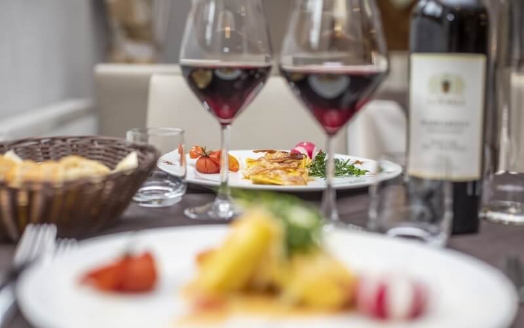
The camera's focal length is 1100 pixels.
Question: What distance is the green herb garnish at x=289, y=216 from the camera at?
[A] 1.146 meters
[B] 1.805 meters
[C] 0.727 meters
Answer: C

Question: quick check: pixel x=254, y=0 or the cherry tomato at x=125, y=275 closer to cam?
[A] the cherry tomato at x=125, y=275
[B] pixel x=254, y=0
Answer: A

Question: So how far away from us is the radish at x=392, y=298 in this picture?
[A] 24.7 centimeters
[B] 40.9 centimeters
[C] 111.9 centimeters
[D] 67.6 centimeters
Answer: D

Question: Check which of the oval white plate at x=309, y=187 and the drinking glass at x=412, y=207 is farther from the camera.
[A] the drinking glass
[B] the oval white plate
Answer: B

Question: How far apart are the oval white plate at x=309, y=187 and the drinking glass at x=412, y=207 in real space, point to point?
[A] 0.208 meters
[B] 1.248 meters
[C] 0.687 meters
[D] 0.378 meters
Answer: A

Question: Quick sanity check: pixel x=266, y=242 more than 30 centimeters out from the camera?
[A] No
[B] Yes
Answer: B

